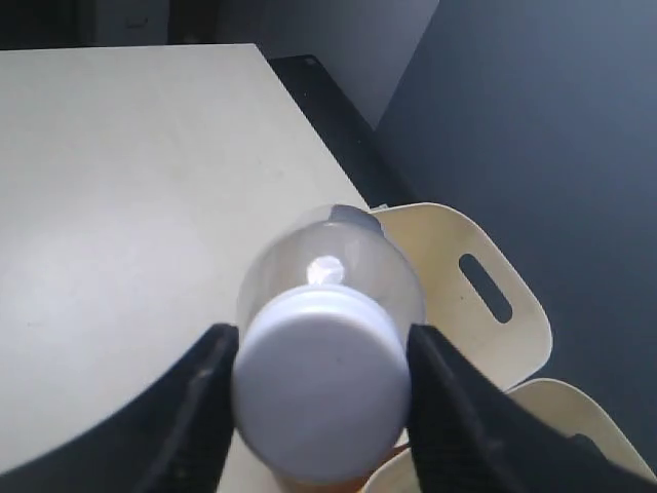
Depth estimate for point (75, 381), please. -> About 42.6 centimetres.
what's the real distance point (653, 74) to the bin @ (472, 298) -> About 41.6 centimetres.
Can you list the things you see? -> I see a clear container with a white lid between two dark gripper fingers, a pale tabletop, cream-coloured bins with a handle slot and a grey-blue partition.
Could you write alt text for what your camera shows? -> A gripper holds a clear, white-topped container above a pale table beside cream bins.
What's the range from the camera to the bin @ (472, 298)? -> About 50.4 centimetres.
For point (620, 448) and point (436, 111), whose distance to the camera is larger? -> Point (436, 111).
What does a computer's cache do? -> It keeps recently or often used data close at hand so it can be fetched more quickly.
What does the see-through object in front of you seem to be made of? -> Clear plastic
